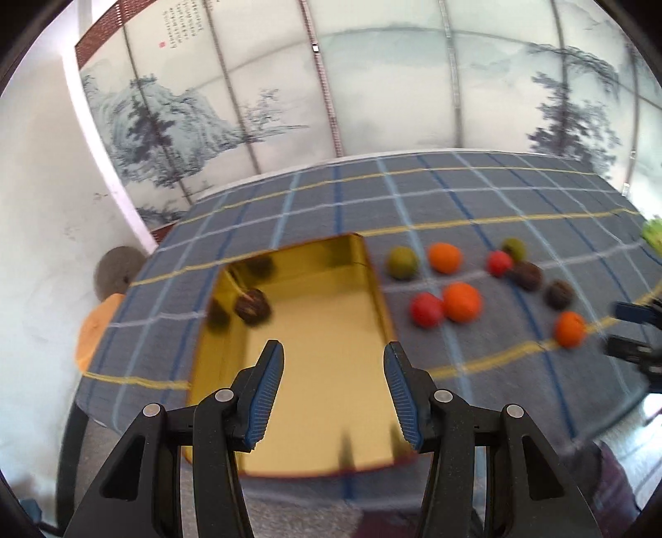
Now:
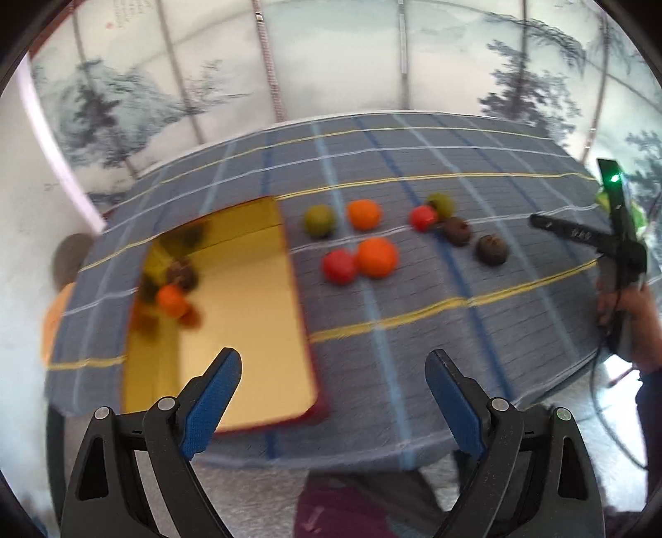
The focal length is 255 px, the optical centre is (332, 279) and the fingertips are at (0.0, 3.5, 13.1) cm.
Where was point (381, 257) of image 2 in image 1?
[467, 303]
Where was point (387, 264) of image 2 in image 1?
[472, 309]
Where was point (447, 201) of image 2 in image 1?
[519, 246]
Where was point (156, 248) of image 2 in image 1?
[227, 275]
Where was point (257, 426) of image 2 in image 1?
[339, 471]
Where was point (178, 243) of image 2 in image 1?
[249, 273]
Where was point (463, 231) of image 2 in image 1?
[534, 276]
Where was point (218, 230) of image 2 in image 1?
[297, 263]
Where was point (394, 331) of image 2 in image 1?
[477, 375]
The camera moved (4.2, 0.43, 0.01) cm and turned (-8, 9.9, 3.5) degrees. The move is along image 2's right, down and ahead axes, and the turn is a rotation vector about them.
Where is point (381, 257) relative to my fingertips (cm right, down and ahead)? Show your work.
Same point in image 1: (467, 303)
Lens distortion: too large to triangulate
Depth by eye ≈ 22.8 cm
Right of the camera = (x - centre x) × depth / focal length = (381 - 332) × 22.8 / 255 = 4.4 cm
Down from the camera = (y - centre y) × depth / focal length = (257 - 279) × 22.8 / 255 = -2.0 cm
From the fingertips = (right, down, depth) - fingertips = (4.4, -2.0, 22.8) - (0.0, 3.5, 13.1) = (4.4, -5.5, 9.7) cm
If I closed now, would that point be between the fingertips? no
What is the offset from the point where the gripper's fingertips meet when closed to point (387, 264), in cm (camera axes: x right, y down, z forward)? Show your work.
Same point in image 1: (472, 309)
Lens distortion: too large to triangulate
Depth by eye ≈ 23.0 cm
Right of the camera = (x - centre x) × depth / focal length = (387 - 332) × 23.0 / 255 = 5.0 cm
Down from the camera = (y - centre y) × depth / focal length = (264 - 279) × 23.0 / 255 = -1.4 cm
From the fingertips = (right, down, depth) - fingertips = (5.0, -1.4, 23.0) - (0.0, 3.5, 13.1) = (5.0, -4.9, 9.9) cm
If I closed now, would that point be between the fingertips? no
